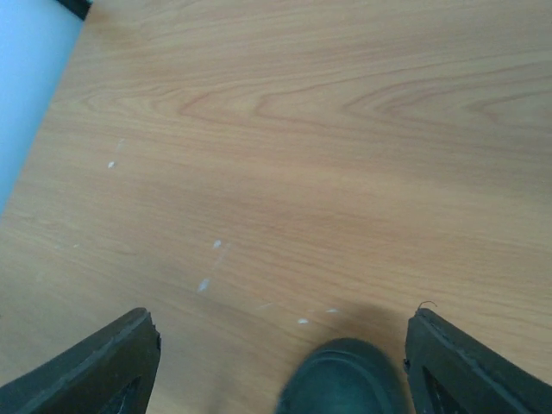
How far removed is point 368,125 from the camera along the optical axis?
0.272 m

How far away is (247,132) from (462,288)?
225 mm

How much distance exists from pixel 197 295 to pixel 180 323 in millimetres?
30

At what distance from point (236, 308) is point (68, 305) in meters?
0.231

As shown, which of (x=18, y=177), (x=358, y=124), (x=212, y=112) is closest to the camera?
(x=358, y=124)

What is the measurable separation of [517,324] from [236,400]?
202 millimetres

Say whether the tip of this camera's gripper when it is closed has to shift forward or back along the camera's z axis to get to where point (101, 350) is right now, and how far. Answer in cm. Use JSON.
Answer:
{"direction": "back", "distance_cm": 2.9}

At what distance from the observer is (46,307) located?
0.403 m

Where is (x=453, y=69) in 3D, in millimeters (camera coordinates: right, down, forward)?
(133, -103, 252)

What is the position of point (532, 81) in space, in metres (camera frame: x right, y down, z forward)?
(0.173, -0.084, 0.225)

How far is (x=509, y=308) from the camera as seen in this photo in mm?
199

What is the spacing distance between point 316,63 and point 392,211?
0.160m

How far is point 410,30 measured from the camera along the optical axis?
27.7 centimetres

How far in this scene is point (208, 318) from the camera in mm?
294

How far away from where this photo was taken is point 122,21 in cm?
50.1

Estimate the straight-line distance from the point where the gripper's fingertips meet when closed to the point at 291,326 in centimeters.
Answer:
17.3

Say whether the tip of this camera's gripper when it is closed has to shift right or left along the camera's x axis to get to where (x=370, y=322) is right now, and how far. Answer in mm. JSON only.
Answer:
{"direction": "right", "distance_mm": 64}

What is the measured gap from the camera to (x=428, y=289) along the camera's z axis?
0.726 feet

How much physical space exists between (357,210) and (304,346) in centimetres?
10.9

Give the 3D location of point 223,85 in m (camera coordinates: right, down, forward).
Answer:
(-0.057, -0.130, 0.363)

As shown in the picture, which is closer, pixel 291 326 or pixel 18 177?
pixel 291 326

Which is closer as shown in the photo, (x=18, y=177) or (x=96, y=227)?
(x=96, y=227)

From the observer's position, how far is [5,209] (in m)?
0.515

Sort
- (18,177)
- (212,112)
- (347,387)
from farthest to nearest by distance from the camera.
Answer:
(18,177)
(212,112)
(347,387)

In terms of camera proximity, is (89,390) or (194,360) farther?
(194,360)

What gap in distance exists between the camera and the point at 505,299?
201 mm

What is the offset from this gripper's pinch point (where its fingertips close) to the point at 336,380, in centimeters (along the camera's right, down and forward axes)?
(3.4, 6.7, 9.8)
